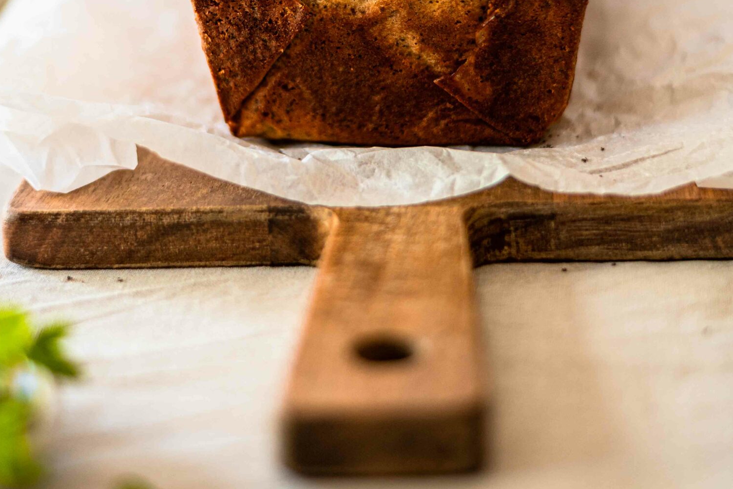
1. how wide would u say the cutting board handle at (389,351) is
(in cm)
4cm
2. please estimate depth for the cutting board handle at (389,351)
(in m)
0.40m
